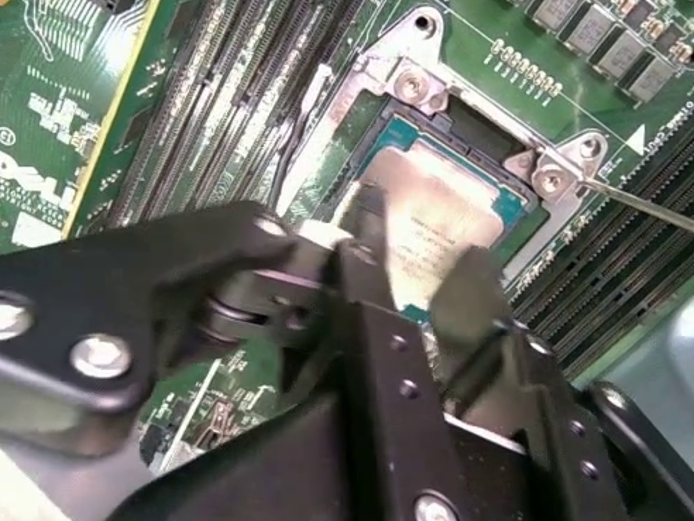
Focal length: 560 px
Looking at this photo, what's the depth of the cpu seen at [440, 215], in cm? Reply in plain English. In this image, the depth of the cpu seen at [440, 215] is roughly 15.7 cm.
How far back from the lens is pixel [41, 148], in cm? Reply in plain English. Measured from the camera, pixel [41, 148] is 16.5 cm away.
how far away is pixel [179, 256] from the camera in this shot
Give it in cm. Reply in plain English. Pixel [179, 256] has a depth from the camera of 9.0 cm.
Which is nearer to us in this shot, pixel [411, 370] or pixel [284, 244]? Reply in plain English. From the camera's viewpoint, the closer of pixel [411, 370] and pixel [284, 244] is pixel [411, 370].
